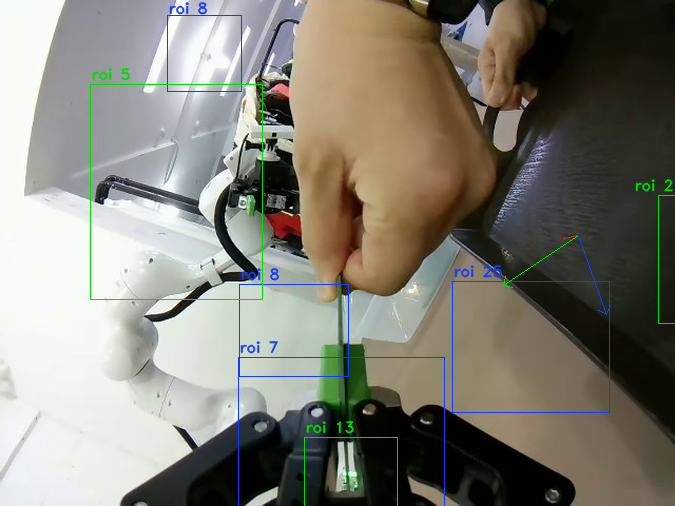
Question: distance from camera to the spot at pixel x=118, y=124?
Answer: 2.33 meters

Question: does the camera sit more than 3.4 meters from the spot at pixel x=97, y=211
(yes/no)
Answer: no

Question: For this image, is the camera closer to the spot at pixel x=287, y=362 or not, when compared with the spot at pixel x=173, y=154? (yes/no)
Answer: yes

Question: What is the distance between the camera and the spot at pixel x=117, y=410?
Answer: 2.09 meters

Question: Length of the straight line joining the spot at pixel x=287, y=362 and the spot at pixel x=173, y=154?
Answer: 2.80 meters

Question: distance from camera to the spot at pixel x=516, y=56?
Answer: 0.31 meters

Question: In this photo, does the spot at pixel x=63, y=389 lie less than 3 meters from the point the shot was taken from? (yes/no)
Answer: yes

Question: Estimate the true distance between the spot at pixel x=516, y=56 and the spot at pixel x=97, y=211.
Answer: 2.02 meters

